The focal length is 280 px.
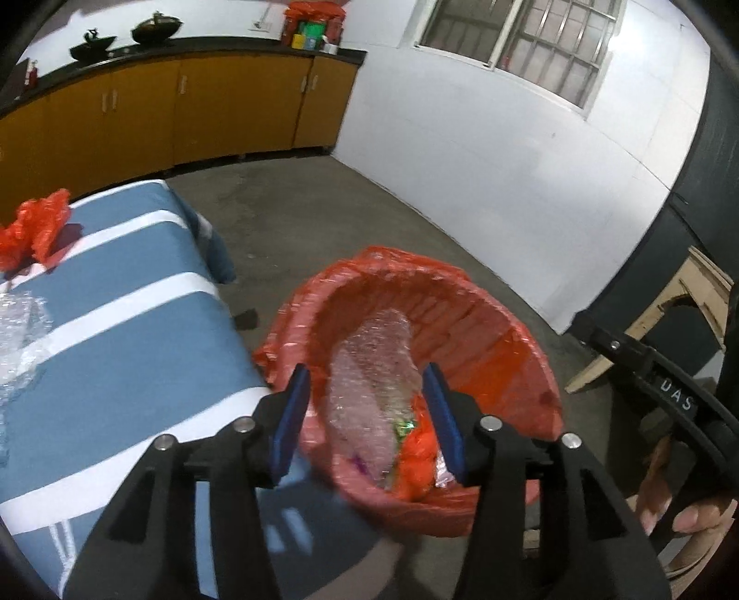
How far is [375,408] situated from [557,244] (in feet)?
4.039

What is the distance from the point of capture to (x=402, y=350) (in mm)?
331

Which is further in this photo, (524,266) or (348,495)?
(524,266)

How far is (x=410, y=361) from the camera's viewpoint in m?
0.332

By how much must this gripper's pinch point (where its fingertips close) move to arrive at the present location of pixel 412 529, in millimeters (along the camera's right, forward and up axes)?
(28, 4, -108)

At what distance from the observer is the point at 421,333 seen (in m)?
0.378

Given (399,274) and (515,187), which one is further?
(515,187)

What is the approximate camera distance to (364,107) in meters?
1.574

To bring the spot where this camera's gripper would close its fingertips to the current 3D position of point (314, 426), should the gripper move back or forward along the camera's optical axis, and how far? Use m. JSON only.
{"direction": "forward", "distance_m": 0.033}

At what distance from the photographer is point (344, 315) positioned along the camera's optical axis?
0.975ft

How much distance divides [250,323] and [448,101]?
1428mm

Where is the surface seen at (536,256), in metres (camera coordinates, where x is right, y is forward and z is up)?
(0.820, 1.194, 0.221)

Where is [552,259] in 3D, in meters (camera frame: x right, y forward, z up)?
(0.877, 1.138, 0.205)

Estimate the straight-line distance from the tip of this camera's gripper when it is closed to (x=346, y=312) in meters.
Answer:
0.169

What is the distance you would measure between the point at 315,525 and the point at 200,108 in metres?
1.700

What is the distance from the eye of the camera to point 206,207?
3.640 feet

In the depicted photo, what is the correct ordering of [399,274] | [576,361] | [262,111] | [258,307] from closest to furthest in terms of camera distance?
[399,274] → [258,307] → [576,361] → [262,111]

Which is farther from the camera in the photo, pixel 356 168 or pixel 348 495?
pixel 356 168

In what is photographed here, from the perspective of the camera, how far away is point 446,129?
4.173ft

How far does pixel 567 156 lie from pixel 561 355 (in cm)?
92.0

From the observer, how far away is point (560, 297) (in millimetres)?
1167

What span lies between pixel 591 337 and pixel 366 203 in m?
1.516

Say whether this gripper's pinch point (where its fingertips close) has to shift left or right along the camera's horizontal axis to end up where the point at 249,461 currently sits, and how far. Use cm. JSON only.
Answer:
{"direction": "left", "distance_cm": 3.1}

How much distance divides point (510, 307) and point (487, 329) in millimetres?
1044

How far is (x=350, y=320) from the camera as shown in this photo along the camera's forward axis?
0.311 metres

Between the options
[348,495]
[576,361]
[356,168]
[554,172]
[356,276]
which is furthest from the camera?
[356,168]

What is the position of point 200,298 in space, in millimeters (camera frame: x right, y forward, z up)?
(-143, 211, 3)
